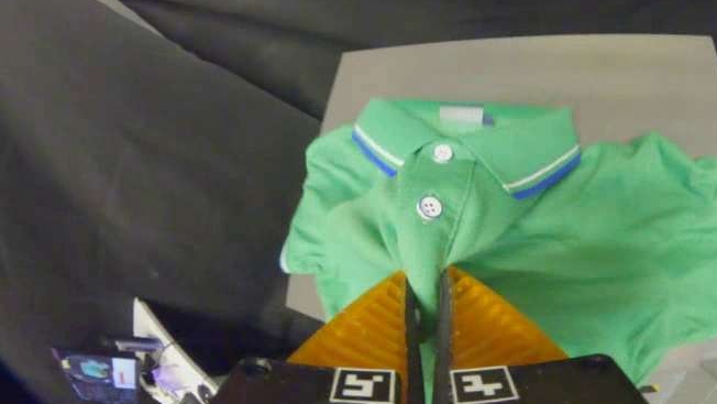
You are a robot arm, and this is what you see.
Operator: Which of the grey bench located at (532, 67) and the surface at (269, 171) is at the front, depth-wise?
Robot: The grey bench located at (532, 67)
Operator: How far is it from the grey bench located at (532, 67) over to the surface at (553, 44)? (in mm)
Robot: 32 mm
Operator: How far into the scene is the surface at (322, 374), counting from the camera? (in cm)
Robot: 7.7 cm
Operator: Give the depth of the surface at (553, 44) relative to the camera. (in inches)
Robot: 9.1 in
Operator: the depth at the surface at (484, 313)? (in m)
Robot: 0.111 m
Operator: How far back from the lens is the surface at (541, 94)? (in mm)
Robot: 234 mm
